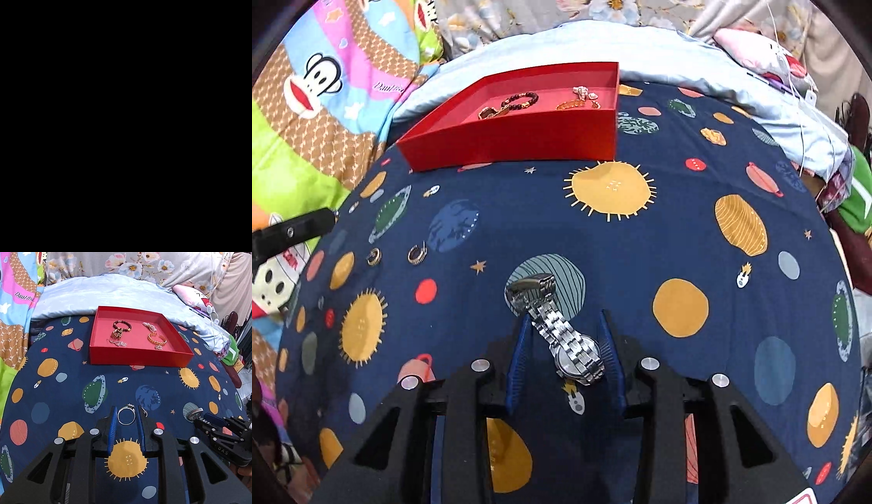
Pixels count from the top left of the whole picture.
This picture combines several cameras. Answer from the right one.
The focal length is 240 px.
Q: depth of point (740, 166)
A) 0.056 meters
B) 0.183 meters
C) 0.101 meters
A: B) 0.183 meters
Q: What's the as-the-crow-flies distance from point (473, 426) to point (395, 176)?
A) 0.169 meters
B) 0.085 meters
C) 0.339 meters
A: C) 0.339 meters
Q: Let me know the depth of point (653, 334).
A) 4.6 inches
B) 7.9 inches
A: A) 4.6 inches
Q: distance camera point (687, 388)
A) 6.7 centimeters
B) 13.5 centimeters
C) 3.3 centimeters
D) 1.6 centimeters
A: A) 6.7 centimeters
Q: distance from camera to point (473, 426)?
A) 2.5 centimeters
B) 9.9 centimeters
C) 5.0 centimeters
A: C) 5.0 centimeters
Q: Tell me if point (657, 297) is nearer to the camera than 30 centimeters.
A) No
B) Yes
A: B) Yes
